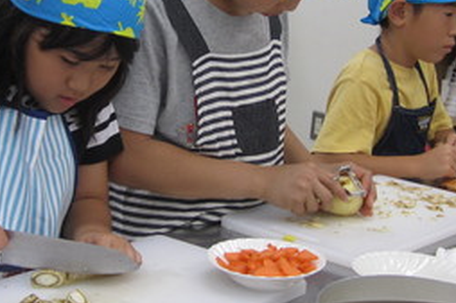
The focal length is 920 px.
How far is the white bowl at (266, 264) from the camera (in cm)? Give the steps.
Opposite edges: (208, 253), (325, 265)
Physical span ~ 16.2 cm
Span in the image = sqrt((325 - 208)**2 + (265 - 253)**2) = 118 px
Distance = focal length * physical span / span in the image = 920 * 16.2 / 118 = 126.3 cm
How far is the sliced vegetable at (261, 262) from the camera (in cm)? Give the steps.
Opposite edges: (216, 261), (318, 261)
Physical span ~ 14.3 cm
Span in the image = 318 - 216 = 102 px
Distance = focal length * physical span / span in the image = 920 * 14.3 / 102 = 129.0 cm
